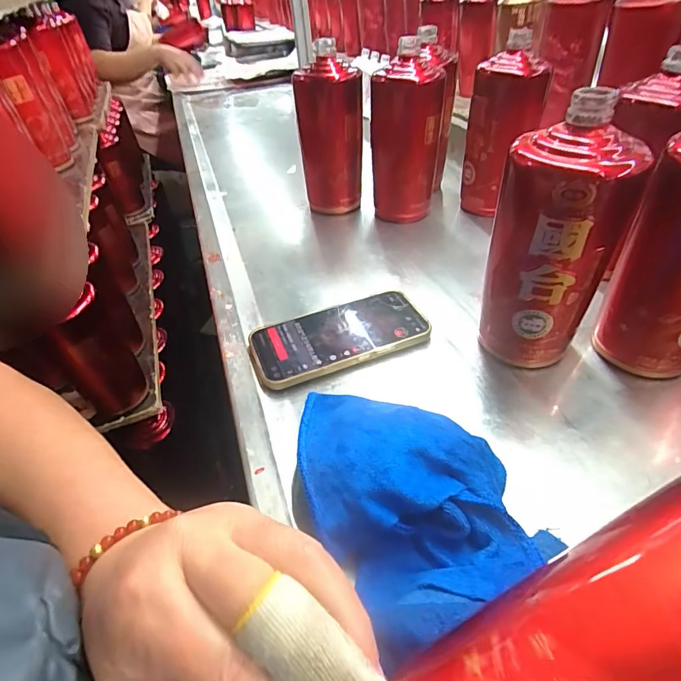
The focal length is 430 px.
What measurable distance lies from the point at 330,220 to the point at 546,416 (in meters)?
0.395

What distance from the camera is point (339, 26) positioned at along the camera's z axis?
4.244 ft

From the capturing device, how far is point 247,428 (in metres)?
0.330

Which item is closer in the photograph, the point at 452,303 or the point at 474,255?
the point at 452,303

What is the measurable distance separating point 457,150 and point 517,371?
534 millimetres

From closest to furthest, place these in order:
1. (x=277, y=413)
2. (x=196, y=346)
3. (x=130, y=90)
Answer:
(x=277, y=413)
(x=196, y=346)
(x=130, y=90)

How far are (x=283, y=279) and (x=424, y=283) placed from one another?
160 mm

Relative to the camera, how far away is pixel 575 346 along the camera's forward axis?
36.7cm

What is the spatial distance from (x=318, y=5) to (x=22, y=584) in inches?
62.10

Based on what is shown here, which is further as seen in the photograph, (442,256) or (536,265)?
(442,256)

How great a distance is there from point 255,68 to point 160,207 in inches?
23.06

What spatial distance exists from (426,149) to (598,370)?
12.44 inches

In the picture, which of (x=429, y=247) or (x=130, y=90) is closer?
(x=429, y=247)

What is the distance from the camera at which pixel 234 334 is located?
1.357ft

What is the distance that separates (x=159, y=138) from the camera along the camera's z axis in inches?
55.10

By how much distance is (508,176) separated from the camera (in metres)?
0.296

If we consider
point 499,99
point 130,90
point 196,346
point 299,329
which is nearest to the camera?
point 299,329

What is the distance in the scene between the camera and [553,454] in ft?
0.995

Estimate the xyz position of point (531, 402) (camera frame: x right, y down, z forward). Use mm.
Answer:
(149, 48, 336)

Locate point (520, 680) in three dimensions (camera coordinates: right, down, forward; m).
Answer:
(0.053, 0.100, 0.127)

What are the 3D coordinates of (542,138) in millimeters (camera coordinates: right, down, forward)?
(128, -128, 273)

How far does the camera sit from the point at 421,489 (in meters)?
0.241

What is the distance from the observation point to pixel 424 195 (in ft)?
1.767
